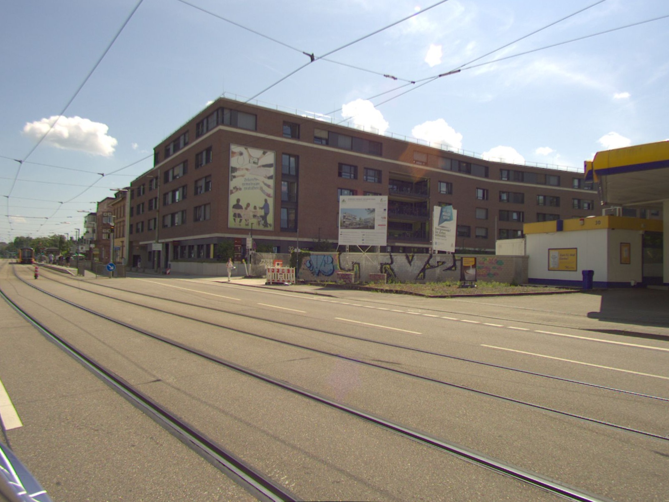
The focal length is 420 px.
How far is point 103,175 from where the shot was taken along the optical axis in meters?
19.3

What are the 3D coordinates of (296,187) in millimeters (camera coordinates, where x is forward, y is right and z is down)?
(46637, -4267, -6938)

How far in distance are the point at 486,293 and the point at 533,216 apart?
55.1m

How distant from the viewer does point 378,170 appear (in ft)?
173

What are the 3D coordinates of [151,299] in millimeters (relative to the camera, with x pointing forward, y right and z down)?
(15034, -6612, 1708)

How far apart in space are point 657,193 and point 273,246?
109 feet

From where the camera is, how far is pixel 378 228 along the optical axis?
2557 centimetres

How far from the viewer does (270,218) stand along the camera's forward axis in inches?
1755

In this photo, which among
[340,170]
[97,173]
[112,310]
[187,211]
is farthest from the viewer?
[340,170]

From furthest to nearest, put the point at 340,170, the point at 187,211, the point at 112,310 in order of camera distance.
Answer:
the point at 340,170, the point at 187,211, the point at 112,310

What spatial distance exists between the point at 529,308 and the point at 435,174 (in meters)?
45.4

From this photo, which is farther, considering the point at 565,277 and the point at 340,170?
the point at 340,170

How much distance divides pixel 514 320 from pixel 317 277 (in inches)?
646

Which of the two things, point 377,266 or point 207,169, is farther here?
point 207,169

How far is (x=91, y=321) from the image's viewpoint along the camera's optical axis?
31.1 feet

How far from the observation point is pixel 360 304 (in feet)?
51.2

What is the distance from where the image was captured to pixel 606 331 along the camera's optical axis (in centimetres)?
1060

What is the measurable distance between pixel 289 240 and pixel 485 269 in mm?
25083

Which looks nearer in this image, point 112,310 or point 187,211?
point 112,310

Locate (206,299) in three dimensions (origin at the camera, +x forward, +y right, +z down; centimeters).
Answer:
(1545, -474, 173)

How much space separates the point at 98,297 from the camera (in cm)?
1531

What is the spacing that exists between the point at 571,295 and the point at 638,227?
6214 millimetres

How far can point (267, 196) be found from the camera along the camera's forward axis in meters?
44.4
